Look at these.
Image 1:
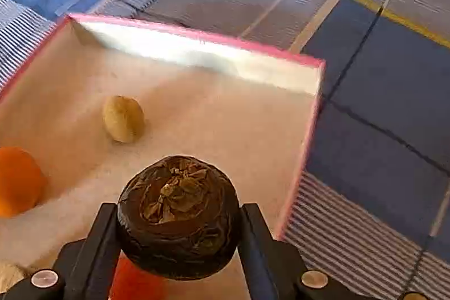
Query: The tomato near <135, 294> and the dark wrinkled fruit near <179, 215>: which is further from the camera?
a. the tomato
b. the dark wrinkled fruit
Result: a.
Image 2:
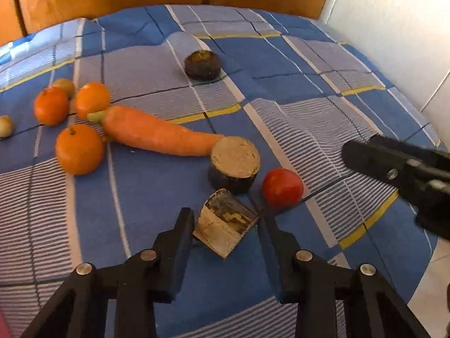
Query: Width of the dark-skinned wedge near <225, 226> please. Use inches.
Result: 1.1 inches
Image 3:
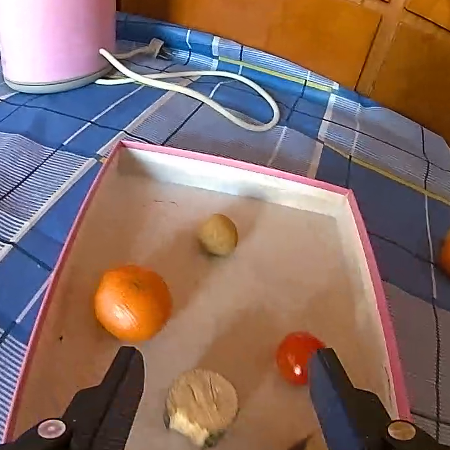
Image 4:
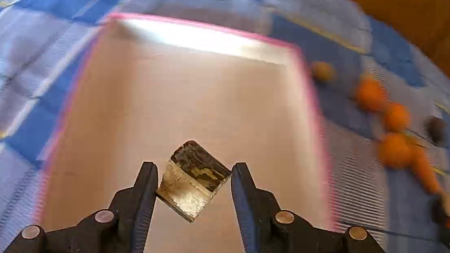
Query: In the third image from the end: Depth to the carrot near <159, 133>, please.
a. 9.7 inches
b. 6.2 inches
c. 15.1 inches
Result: b.
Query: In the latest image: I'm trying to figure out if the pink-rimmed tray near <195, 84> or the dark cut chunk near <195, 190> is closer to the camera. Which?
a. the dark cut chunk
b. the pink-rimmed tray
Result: a.
